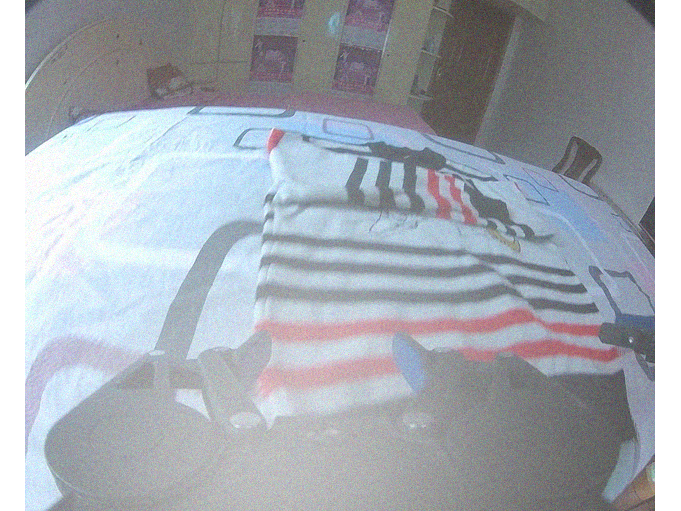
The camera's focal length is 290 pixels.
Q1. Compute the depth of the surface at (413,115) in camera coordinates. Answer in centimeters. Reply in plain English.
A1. The camera is 182.6 cm from the surface at (413,115).

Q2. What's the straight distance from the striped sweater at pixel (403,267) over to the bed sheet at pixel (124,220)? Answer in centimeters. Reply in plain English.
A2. About 29.9 cm, straight-line.

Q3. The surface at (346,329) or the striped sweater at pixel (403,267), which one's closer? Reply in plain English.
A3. The surface at (346,329), by the look of it.

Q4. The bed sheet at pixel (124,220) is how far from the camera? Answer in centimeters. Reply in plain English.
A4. 25.5 cm or so.

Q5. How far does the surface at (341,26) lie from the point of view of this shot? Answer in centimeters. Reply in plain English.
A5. Depth: 192.6 cm.

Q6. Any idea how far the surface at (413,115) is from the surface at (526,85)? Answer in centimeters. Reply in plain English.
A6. ~198.4 cm

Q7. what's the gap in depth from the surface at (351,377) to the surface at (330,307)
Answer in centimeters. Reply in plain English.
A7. Estimated 4.0 cm.

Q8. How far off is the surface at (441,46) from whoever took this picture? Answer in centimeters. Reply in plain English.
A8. 242.6 cm or so.

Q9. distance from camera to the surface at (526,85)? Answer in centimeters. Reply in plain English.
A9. The camera is 231.3 cm from the surface at (526,85).

